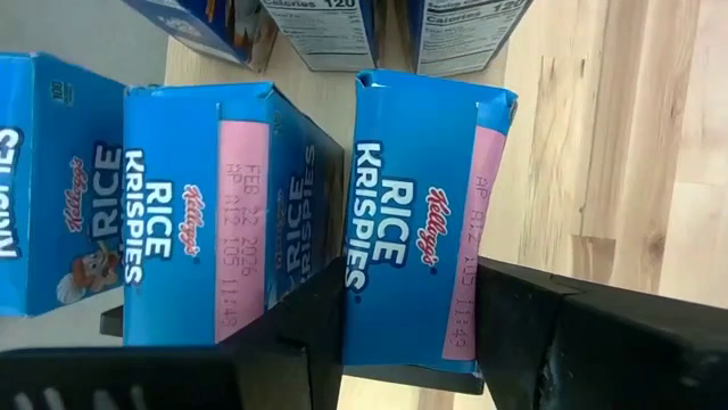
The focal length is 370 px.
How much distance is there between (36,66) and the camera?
0.11 meters

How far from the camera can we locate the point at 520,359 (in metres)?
0.07

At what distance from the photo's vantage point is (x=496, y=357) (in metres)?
0.08

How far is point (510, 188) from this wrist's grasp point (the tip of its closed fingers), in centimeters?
26.9

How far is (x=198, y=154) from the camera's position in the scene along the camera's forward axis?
89mm

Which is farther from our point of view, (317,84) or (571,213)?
(571,213)

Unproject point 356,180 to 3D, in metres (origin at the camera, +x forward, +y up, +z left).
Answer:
(0.087, 0.006, 0.003)

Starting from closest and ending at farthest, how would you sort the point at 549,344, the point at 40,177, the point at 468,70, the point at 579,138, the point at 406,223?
the point at 549,344
the point at 406,223
the point at 40,177
the point at 468,70
the point at 579,138

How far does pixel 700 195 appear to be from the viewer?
13.04 inches

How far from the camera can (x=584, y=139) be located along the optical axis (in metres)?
0.34

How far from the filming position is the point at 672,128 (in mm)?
332

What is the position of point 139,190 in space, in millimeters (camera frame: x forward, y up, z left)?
(90, 4, 56)

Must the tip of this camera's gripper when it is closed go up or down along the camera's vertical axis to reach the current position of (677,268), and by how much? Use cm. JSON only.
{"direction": "down", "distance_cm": 3.6}

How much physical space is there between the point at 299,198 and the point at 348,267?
4.2cm

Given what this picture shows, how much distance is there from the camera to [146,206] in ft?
0.29

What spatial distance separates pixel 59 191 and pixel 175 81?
5.15 inches

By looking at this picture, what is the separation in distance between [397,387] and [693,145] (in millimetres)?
354

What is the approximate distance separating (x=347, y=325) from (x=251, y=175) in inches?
1.69

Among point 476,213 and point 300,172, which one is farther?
point 300,172

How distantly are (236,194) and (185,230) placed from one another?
1.5cm

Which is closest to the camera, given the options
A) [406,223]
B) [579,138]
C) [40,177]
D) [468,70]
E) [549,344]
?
[549,344]

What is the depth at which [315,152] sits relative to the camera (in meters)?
0.14

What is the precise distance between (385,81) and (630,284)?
0.36m

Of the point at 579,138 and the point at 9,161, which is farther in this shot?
the point at 579,138

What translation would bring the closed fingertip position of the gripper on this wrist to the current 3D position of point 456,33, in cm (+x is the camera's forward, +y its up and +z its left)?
(3.9, 8.9, -2.6)

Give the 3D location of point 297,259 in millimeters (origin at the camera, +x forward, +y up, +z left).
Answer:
(120, -17, 23)

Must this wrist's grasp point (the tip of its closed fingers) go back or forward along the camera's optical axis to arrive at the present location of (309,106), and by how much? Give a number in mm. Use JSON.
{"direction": "forward", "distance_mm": 103}
